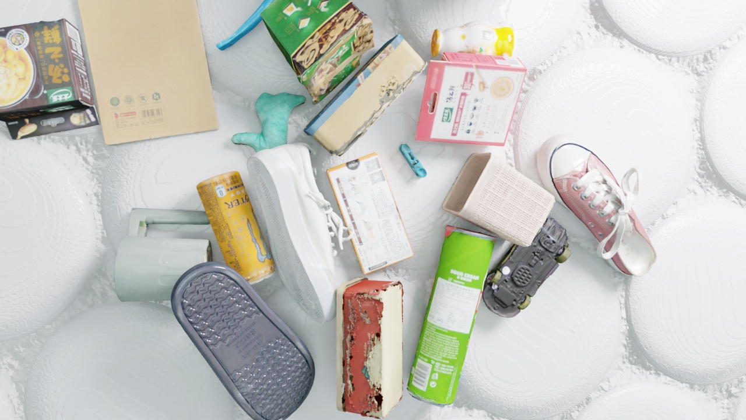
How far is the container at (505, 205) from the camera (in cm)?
72.2
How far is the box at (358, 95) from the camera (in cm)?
69.2
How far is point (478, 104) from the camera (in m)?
0.681
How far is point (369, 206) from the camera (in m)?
0.720
